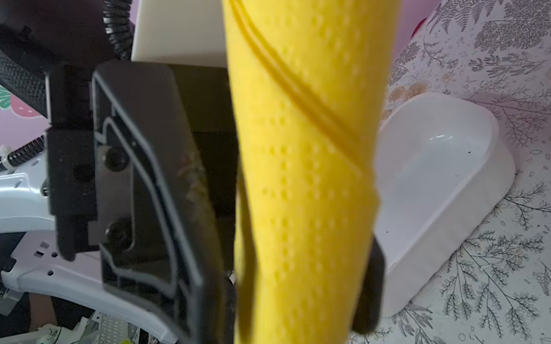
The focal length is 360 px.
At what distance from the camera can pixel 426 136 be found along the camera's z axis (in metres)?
0.467

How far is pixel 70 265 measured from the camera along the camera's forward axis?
0.390 metres

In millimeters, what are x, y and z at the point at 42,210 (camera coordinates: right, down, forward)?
(-166, 25, 260)

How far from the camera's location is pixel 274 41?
0.151 feet

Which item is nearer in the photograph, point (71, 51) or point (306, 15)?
point (306, 15)

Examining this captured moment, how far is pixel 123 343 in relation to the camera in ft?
2.529

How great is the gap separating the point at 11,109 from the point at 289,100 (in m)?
0.719

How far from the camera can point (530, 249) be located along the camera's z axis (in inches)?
12.73

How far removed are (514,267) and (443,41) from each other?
1.236ft

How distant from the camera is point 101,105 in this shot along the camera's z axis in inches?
3.77

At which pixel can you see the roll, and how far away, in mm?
(301, 123), 46 mm

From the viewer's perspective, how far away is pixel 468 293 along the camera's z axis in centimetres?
34.6

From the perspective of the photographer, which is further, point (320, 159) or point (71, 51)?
point (71, 51)

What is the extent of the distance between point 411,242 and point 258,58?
1.086ft

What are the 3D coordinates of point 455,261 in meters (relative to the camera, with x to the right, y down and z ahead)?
(0.182, 0.084, 0.373)

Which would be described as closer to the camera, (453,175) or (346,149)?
(346,149)

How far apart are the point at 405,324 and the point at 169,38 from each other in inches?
14.23

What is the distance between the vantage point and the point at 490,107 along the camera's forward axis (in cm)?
43.7
